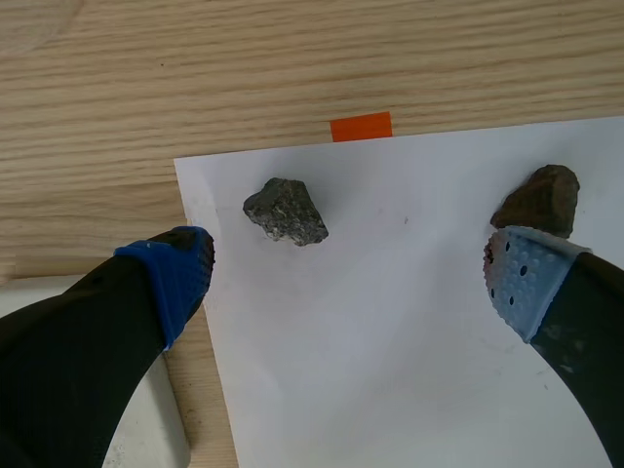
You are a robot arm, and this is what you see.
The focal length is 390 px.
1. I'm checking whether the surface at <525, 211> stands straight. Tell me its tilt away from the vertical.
Approx. 23°.
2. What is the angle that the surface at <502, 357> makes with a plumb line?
Approx. 89°.
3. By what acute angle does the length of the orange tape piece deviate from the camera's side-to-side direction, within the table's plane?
Approx. 8°.
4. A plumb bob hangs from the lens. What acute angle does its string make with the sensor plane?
Approx. 71°.
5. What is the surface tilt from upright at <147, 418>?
Approx. 84°.
